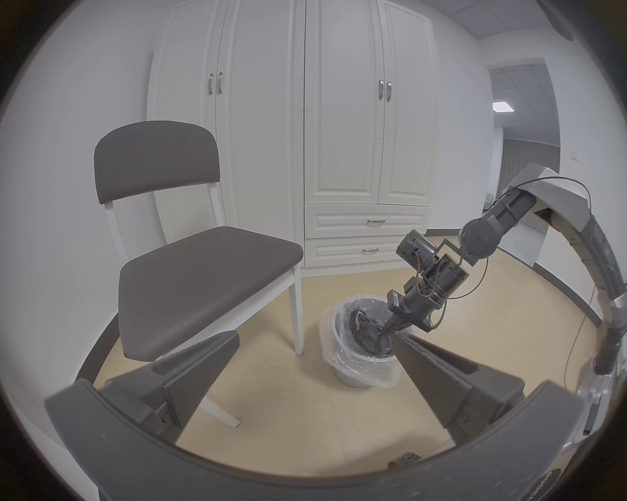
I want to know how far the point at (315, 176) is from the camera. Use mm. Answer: About 766 mm.
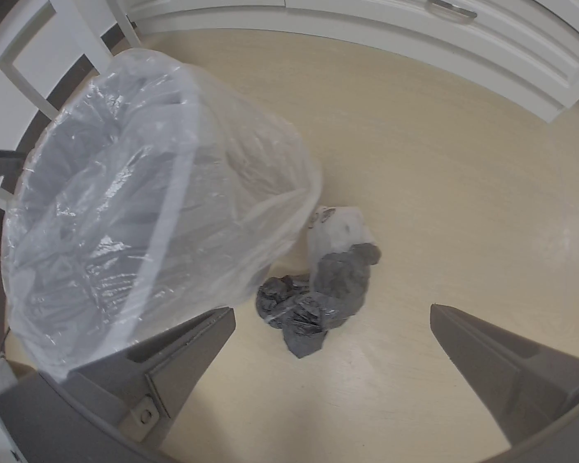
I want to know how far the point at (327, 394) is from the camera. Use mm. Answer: About 259 mm.
